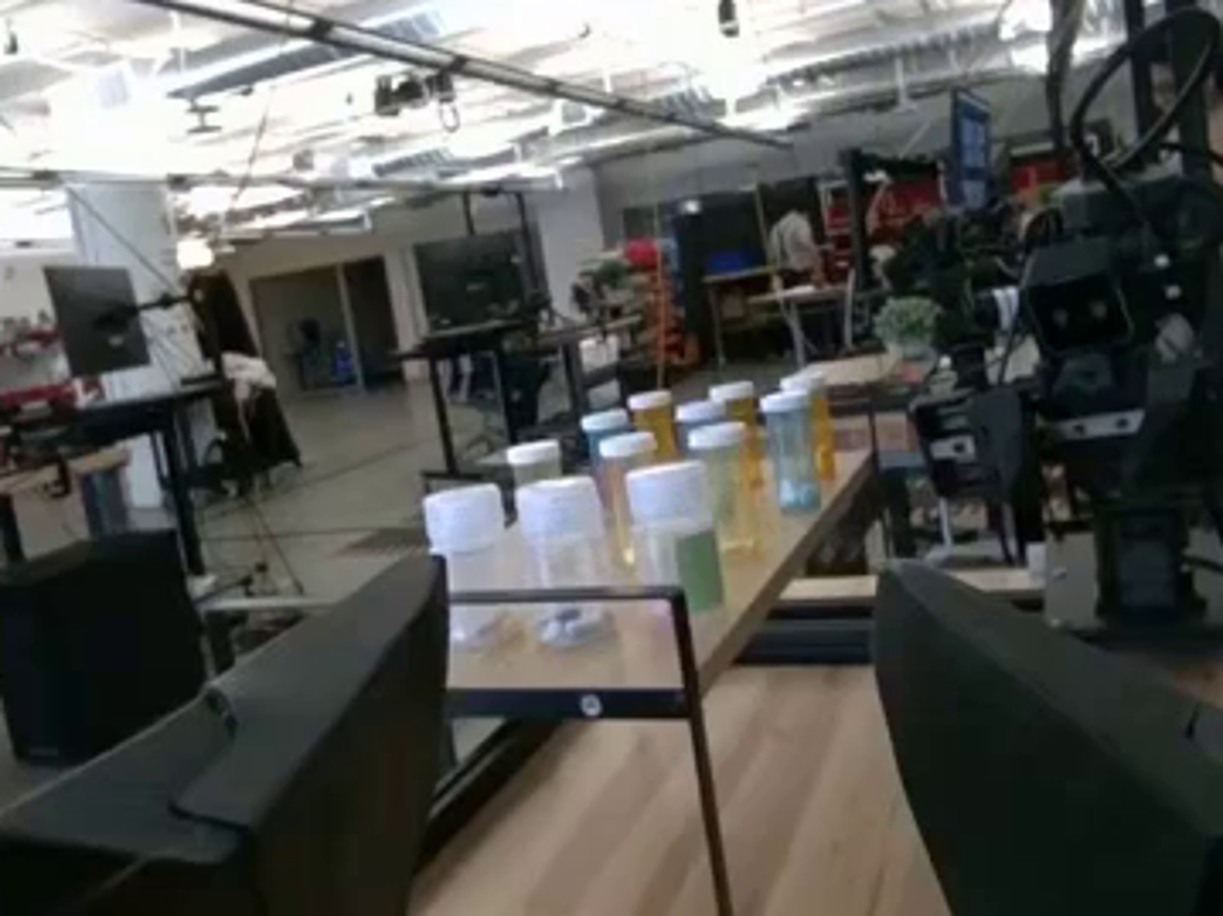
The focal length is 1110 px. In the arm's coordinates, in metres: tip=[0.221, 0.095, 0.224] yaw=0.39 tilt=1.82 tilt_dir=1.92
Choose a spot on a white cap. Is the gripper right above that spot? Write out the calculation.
White cap: at (556, 502)
Spot straight below the gripper: below the image
Offset right in the image ≈ -0.027 m
Offset up in the image ≈ 0.312 m
Image right, in the arm's axes = (cos(yaw), sin(yaw)) = (cos(0.39), sin(0.39)) = (0.925, 0.380)
Image up, in the arm's axes = (-sin(yaw), cos(yaw)) = (-0.380, 0.925)
Move = offset right × image right + offset up × image up = -0.027 × (0.925, 0.380) + 0.312 × (-0.380, 0.925) = (-0.144, 0.278) m
Goal = tip + move = (0.221, 0.095) + (-0.144, 0.278) = (0.077, 0.373) m
Distance to move = √((-0.144)² + 0.278²) = 0.313 m
Lined up (within 0.02 m)? 0.313 ≥ 0.02, so no
